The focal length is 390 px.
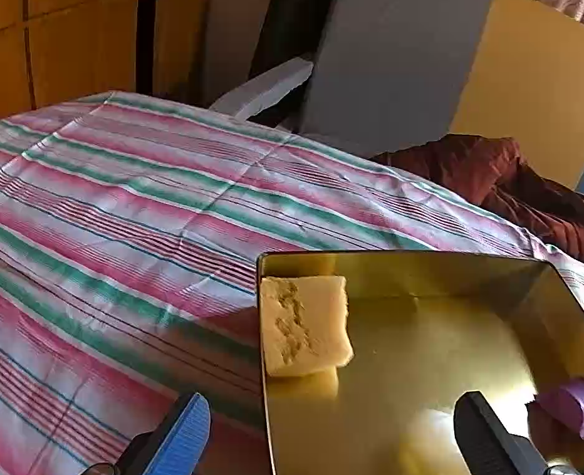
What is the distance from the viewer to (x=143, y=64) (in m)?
0.993

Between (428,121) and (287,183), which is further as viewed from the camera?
(428,121)

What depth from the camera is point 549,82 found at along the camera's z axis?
2.399ft

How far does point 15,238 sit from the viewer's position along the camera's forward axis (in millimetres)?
322

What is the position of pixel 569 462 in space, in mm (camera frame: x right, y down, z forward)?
(213, 168, 200)

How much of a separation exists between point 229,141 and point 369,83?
0.551m

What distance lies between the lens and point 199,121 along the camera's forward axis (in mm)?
538

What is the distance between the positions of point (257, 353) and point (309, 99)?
2.758ft

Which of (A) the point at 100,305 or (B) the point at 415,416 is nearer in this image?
(B) the point at 415,416

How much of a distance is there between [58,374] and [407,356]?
0.855 ft

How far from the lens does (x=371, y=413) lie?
0.762ft

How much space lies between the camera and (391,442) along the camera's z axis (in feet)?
0.713

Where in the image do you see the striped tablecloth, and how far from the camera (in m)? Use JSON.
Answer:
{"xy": [56, 239], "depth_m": 0.328}

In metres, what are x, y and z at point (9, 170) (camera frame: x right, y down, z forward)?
(-0.384, -0.104, 0.415)

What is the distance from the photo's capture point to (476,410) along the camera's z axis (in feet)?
0.291

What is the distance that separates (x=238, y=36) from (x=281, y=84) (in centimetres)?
62.0

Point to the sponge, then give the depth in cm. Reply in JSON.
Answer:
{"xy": [305, 333], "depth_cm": 24.3}

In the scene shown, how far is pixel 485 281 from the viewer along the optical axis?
12.31 inches

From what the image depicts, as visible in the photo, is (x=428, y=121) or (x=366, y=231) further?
(x=428, y=121)

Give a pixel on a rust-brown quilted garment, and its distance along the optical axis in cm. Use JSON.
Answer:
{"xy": [558, 202], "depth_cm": 51.8}
